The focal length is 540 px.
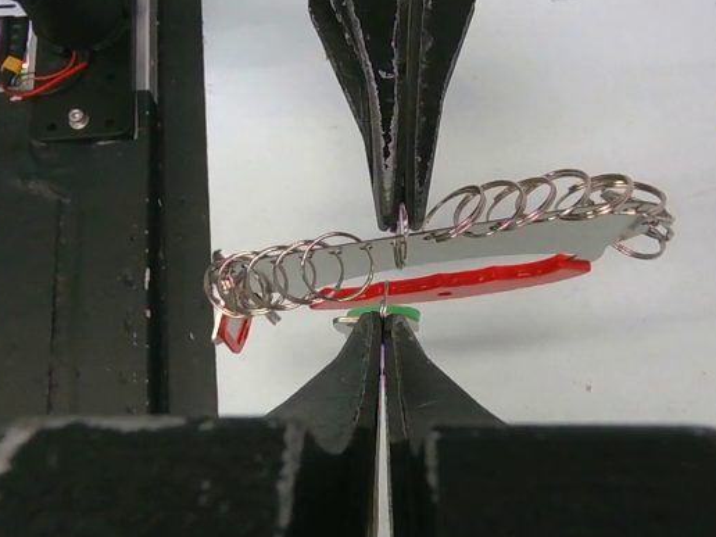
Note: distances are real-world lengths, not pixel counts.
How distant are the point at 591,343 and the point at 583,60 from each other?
245mm

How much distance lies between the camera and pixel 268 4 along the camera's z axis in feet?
1.492

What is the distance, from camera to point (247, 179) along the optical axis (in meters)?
0.404

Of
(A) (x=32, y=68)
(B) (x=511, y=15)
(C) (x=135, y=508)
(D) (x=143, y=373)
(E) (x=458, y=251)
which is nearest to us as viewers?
(C) (x=135, y=508)

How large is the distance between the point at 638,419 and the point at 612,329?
0.063 meters

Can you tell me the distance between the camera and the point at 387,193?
0.479 feet

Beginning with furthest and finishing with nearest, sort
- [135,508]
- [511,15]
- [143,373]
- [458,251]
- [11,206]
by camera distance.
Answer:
[511,15]
[11,206]
[143,373]
[458,251]
[135,508]

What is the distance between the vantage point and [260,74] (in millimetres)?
433

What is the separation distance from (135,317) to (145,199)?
0.085 m

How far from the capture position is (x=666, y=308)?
382mm

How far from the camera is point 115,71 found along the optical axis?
415 mm

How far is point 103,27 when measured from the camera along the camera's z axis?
15.95 inches

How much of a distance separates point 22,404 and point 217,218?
6.58 inches

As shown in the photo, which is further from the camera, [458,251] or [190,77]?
[190,77]

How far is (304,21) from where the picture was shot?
0.451 meters

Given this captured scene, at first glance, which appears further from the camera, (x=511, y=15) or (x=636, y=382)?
(x=511, y=15)

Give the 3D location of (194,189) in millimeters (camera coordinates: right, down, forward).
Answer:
(-120, -58, 406)

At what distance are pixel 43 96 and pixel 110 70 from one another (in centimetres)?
5.1

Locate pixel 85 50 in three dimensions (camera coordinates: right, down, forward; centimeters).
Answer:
(-20.3, -16.3, 41.1)

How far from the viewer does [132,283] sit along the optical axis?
0.372 meters

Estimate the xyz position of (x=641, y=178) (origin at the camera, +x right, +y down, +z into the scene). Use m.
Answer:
(0.225, -0.071, 0.416)

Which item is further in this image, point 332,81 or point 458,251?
point 332,81

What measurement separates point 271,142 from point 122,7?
155 millimetres
